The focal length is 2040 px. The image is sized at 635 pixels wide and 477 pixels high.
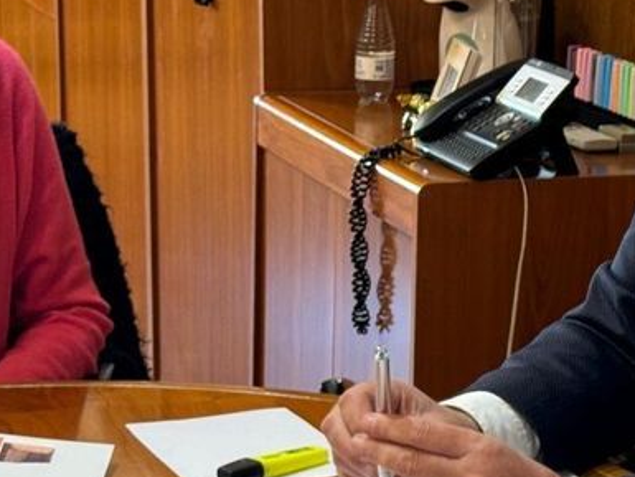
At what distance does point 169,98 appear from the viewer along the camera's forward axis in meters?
3.83

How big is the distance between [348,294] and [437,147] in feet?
1.08

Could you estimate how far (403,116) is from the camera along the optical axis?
314 cm

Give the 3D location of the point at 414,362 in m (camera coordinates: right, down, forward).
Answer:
(0.14, 0.17, 2.89)

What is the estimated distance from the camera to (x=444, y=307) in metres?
2.85

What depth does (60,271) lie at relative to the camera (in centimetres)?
241

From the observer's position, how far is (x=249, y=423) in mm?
1994

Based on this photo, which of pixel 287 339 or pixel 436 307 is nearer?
pixel 436 307

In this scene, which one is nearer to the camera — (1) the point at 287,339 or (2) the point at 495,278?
(2) the point at 495,278

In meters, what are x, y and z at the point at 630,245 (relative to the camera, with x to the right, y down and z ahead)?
(0.32, 0.01, 2.08)

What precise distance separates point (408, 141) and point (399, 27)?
1.35ft

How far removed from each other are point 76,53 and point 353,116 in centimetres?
133

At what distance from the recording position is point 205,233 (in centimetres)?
373

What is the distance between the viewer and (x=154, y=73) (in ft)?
12.8

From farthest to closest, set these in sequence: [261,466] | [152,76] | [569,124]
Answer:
[152,76] > [569,124] > [261,466]

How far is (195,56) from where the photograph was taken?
12.0 ft

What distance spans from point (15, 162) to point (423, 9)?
1120mm

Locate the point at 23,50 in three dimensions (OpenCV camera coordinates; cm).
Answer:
(-70, -45, 490)

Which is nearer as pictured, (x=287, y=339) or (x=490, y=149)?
(x=490, y=149)

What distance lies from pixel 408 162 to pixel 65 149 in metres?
0.57

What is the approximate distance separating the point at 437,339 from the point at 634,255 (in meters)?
0.83

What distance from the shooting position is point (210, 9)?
3568 millimetres

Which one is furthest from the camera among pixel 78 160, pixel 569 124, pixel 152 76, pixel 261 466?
pixel 152 76
